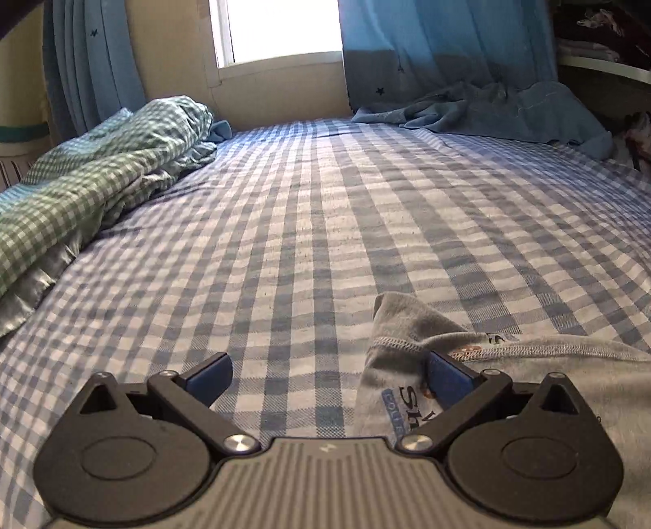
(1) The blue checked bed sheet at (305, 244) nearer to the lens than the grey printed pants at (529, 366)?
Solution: No
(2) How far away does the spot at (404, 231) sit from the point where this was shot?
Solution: Approximately 29.6 cm
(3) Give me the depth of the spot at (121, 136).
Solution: Approximately 50.3 cm
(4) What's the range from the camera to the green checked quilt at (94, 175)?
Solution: Approximately 37.6 cm
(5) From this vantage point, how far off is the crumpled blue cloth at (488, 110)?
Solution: Approximately 83.1 cm
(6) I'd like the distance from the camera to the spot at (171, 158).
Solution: Approximately 54.6 cm
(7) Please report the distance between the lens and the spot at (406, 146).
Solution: Approximately 60.0 cm
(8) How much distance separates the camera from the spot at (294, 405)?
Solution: Approximately 15.3 cm
